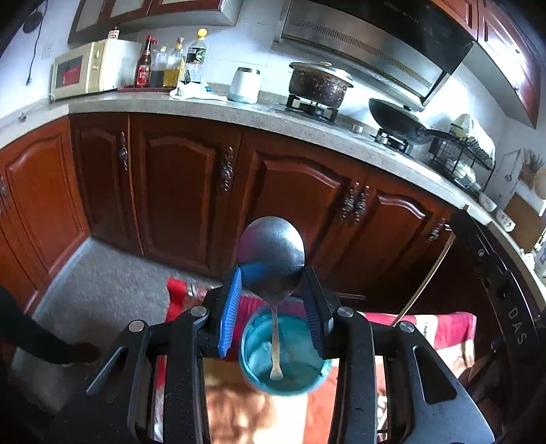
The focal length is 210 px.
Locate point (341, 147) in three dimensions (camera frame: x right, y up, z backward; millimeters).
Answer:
(200, 213, -541)

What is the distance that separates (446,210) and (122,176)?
4.247 ft

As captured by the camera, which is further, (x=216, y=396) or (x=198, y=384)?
(x=216, y=396)

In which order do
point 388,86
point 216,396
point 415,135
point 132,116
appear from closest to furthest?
point 216,396 < point 132,116 < point 415,135 < point 388,86

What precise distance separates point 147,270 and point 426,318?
116.3cm

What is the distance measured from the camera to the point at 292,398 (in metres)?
0.26

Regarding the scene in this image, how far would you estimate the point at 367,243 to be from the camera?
75.7cm

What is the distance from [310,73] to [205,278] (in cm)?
101.1

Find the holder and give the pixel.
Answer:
(283,355)

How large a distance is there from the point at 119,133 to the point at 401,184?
989 millimetres

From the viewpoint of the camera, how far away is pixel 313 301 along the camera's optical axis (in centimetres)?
8.7

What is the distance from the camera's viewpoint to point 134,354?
0.05 meters

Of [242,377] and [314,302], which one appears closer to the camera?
[314,302]

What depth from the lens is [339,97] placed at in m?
0.64

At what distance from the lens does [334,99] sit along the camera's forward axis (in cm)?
63.8

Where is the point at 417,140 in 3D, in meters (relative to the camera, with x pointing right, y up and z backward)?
(0.605, 0.340, -0.659)

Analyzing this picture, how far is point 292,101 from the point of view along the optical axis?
735mm

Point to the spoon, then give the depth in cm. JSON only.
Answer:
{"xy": [271, 260], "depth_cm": 11.5}

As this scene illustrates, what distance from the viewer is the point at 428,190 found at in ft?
1.89
